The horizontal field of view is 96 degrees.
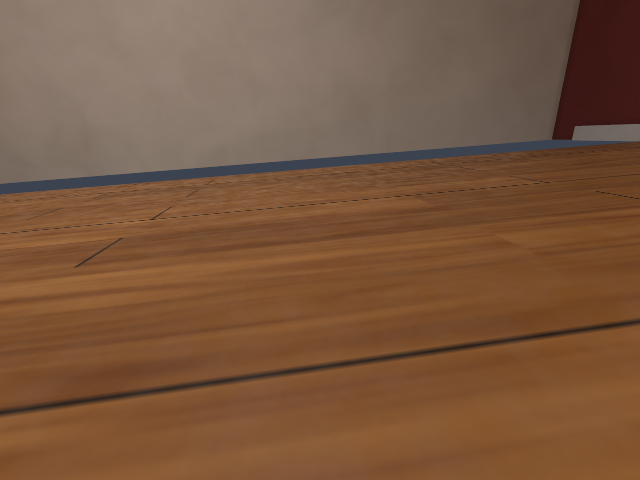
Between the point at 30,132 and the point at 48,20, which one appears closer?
the point at 48,20

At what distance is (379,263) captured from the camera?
1.205 feet

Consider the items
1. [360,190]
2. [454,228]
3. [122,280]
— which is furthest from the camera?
[360,190]

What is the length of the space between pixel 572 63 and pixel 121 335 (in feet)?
9.29

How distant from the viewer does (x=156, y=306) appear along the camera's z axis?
1.005 ft

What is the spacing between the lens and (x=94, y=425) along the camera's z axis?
0.588ft

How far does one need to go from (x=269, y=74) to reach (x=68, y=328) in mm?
1879

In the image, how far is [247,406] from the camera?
184 millimetres

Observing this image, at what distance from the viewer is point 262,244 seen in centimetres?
46.2

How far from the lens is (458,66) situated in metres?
1.90

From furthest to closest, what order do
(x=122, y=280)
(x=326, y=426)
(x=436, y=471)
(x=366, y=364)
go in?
(x=122, y=280) > (x=366, y=364) > (x=326, y=426) > (x=436, y=471)

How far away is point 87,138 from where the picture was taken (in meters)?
1.79

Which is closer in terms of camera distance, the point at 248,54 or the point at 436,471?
the point at 436,471

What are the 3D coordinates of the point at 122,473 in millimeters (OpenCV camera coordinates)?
(-105, 124, 152)

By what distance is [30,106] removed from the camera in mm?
1699

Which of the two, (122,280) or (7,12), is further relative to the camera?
(7,12)

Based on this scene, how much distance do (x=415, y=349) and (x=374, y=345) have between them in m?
0.03

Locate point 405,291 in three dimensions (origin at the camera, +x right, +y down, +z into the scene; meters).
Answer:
(0.090, 0.054, 0.300)

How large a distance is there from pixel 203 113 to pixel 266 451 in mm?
2027

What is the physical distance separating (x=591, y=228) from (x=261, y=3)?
1977 mm

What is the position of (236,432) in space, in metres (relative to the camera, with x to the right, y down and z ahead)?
(-0.049, 0.114, 0.168)

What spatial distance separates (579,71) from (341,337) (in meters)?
2.66

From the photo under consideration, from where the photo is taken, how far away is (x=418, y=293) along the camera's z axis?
0.29 metres
